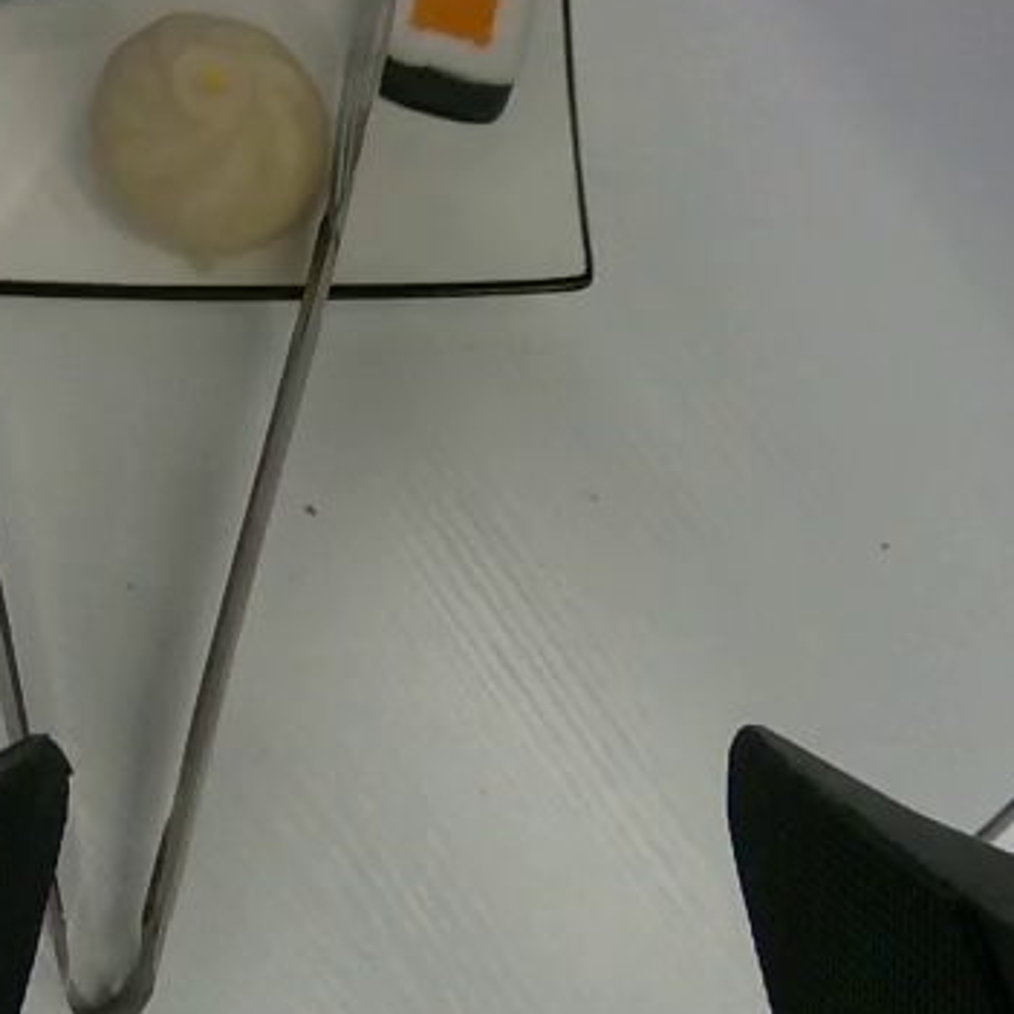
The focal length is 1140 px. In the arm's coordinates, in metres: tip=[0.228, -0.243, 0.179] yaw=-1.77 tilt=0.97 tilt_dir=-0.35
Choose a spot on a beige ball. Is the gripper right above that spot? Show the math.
Beige ball: at (212, 125)
Where the gripper would land: (261, 726)
Gap right in the image ≈ -0.018 m
Gap up in the image ≈ 0.147 m
Image right, in the arm's axes = (cos(yaw), sin(yaw)) = (cos(-1.77), sin(-1.77)) = (-0.198, -0.980)
Image up, in the arm's axes = (-sin(yaw), cos(yaw)) = (0.980, -0.198)
Move = gap right × image right + gap up × image up = -0.018 × (-0.198, -0.980) + 0.147 × (0.980, -0.198) = (0.148, -0.011) m
Goal = tip + move = (0.228, -0.243) + (0.148, -0.011) = (0.376, -0.254) m
Distance to move = √(0.148² + (-0.011)²) = 0.148 m
Lined up (within 0.02 m)? 0.148 ≥ 0.02, so no
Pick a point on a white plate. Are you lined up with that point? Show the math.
White plate: at (469, 206)
Where the gripper would land: (261, 726)
Gap right in the image ≈ 0.057 m
Gap up in the image ≈ 0.148 m
Image right, in the arm's axes = (cos(yaw), sin(yaw)) = (cos(-1.77), sin(-1.77)) = (-0.198, -0.980)
Image up, in the arm's axes = (-sin(yaw), cos(yaw)) = (0.980, -0.198)
Move = gap right × image right + gap up × image up = 0.057 × (-0.198, -0.980) + 0.148 × (0.980, -0.198) = (0.134, -0.085) m
Goal = tip + move = (0.228, -0.243) + (0.134, -0.085) = (0.362, -0.328) m
Distance to move = √(0.134² + (-0.085)²) = 0.159 m
Lined up (within 0.02 m)? 0.159 ≥ 0.02, so no
